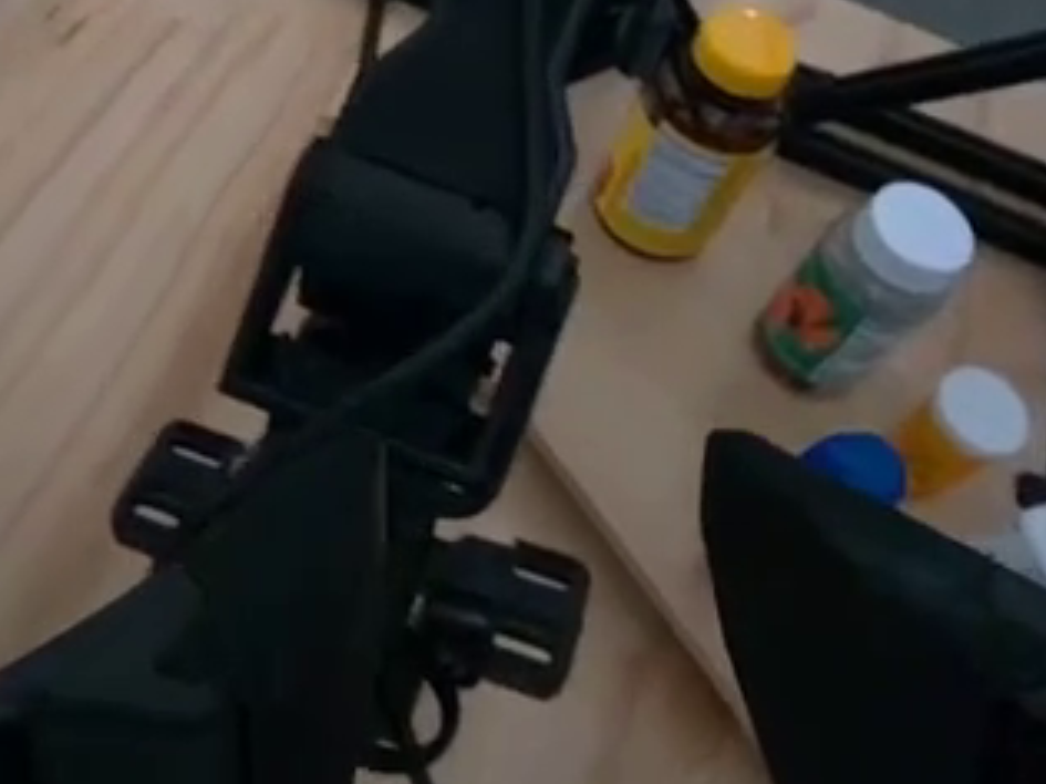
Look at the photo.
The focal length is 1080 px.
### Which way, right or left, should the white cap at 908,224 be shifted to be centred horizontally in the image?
Left.

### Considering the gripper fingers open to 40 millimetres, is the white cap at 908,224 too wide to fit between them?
Yes.

